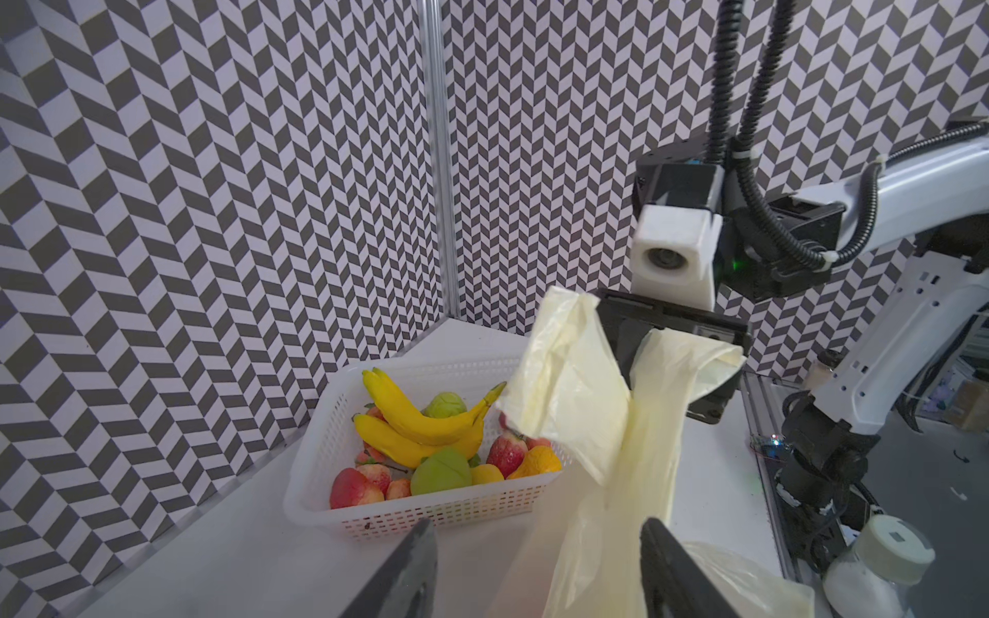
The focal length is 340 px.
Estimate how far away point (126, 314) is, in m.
0.367
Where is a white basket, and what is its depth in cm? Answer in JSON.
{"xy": [331, 441], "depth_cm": 44.4}
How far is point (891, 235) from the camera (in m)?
0.259
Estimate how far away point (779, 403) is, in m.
0.673
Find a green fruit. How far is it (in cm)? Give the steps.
Pixel: (444, 470)
Edge pixels: (413, 474), (468, 464)
Apparent span = sqrt((468 - 413)^2 + (474 - 464)^2) = 56 px
True span ≈ 6.5 cm
Depth = focal length * true span / apparent span = 340 * 6.5 / 56 = 39.5 cm
